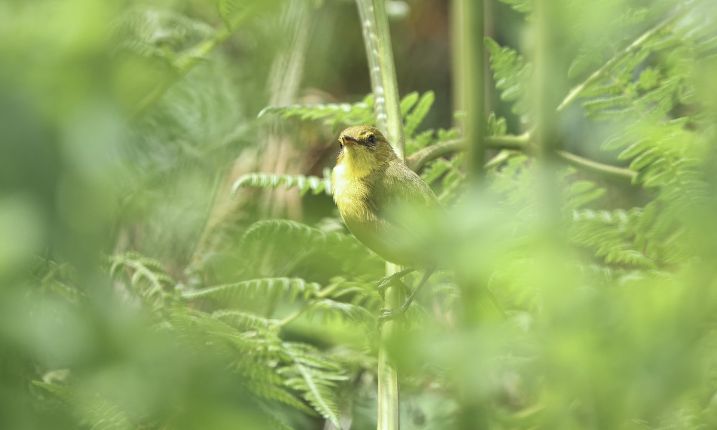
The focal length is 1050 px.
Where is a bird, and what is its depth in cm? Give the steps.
Pixel: (383, 205)
Endpoints: (352, 126), (416, 294)
Apparent size = sqrt((416 - 352)^2 + (294 - 126)^2) = 180 px
Physical size ≈ 9.5 cm
Depth = focal length * physical size / apparent size = 1050 * 9.5 / 180 = 55.4 cm
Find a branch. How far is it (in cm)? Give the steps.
Pixel: (517, 146)
Endpoints: (406, 158), (636, 173)
Apparent size = sqrt((636 - 406)^2 + (173 - 158)^2) = 230 px
Physical size ≈ 12.7 cm
Depth = focal length * physical size / apparent size = 1050 * 12.7 / 230 = 58.0 cm
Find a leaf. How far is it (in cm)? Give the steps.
Pixel: (255, 290)
Endpoints: (182, 294), (319, 286)
Apparent size = sqrt((319 - 182)^2 + (294 - 286)^2) = 137 px
Physical size ≈ 6.9 cm
Depth = focal length * physical size / apparent size = 1050 * 6.9 / 137 = 52.9 cm
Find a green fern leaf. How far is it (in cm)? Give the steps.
Pixel: (327, 111)
Endpoints: (260, 111), (372, 111)
Apparent size = 372 - 260 = 112 px
Physical size ≈ 6.2 cm
Depth = focal length * physical size / apparent size = 1050 * 6.2 / 112 = 58.1 cm
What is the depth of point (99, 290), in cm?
29.8
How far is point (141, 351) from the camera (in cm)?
30.1
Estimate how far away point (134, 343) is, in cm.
30.0
